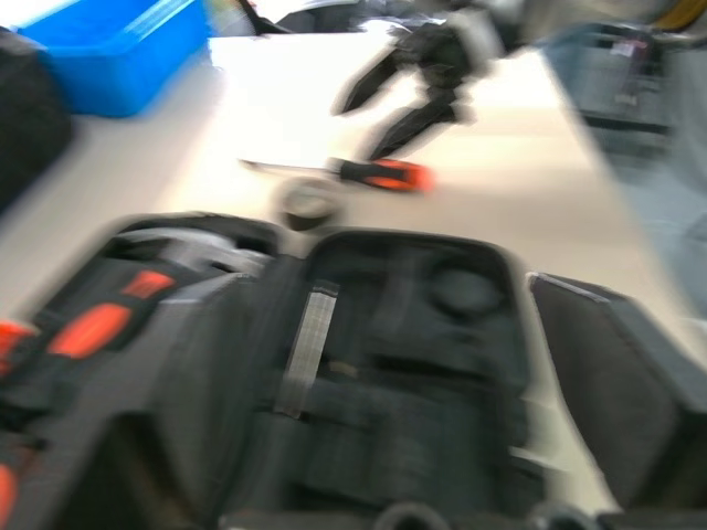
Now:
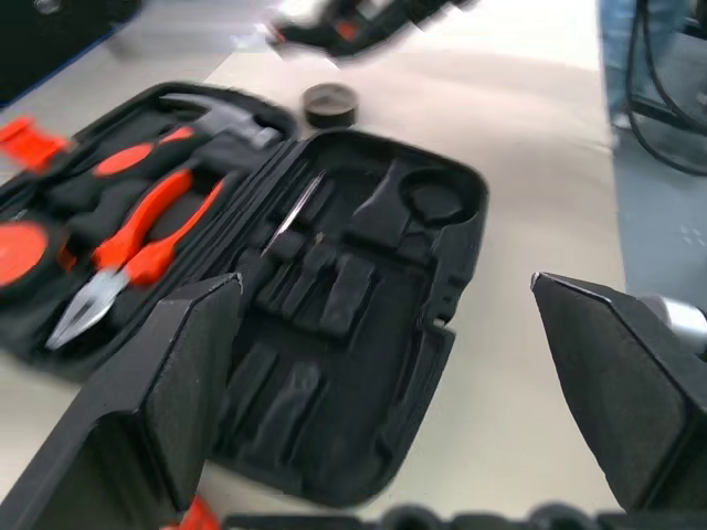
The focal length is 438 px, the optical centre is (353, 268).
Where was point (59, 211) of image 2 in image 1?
[21, 418]
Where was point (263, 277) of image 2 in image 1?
[298, 447]
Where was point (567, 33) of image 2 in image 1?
[515, 75]
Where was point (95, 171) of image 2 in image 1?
[56, 352]
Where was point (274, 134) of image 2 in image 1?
[264, 257]
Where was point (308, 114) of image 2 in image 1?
[291, 219]
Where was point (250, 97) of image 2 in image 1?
[218, 216]
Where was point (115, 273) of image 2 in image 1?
hidden
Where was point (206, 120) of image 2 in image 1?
[178, 256]
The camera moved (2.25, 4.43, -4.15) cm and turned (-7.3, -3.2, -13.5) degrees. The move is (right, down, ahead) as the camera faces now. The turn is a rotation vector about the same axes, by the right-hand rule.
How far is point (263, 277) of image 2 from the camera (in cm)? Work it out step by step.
Same point in image 1: (298, 447)
Lens distortion: small
With the camera's turn undone = (298, 447) rotated by (7.3, 3.2, 13.5) degrees = (292, 370)
Disparity in y = 370 − 277 = 93 px
Pixels from centre = 370 − 268 = 102 px
Depth = (focal length × move down − pixels from centre × move ahead) ÷ disparity = (438 × 4.43 − 102 × (-4.15)) ÷ 93 = (1940.34 − (-423.3)) ÷ 93 = 2363.64 ÷ 93 = 25.4 cm
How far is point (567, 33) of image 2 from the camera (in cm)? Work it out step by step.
Same point in image 1: (515, 75)
Lens distortion: small
With the camera's turn undone = (515, 75) rotated by (7.3, 3.2, 13.5) degrees = (606, 50)
Disparity in x = 606 − 567 = 39 px
Pixels from centre = 606 − 353 = 253 px
Depth = (focal length × move right − pixels from centre × move ahead) ÷ disparity = (438 × 2.25 − 253 × (-4.15)) ÷ 39 = (985.5 − (-1049.95)) ÷ 39 = 2035.45 ÷ 39 = 52.2 cm
